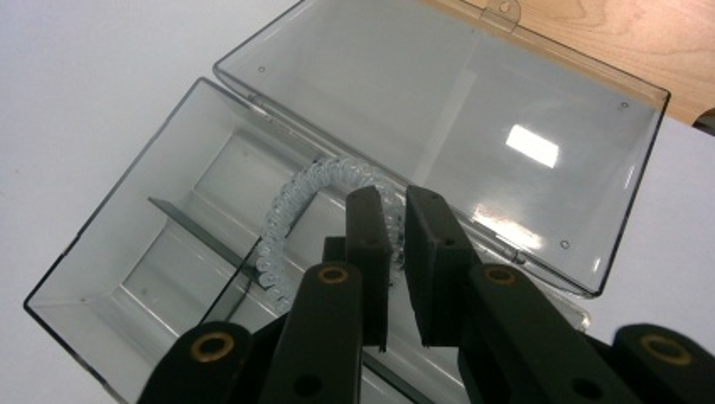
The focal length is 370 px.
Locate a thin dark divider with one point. (x=198, y=231)
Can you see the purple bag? No
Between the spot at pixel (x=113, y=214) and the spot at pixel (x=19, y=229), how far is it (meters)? 0.097 m
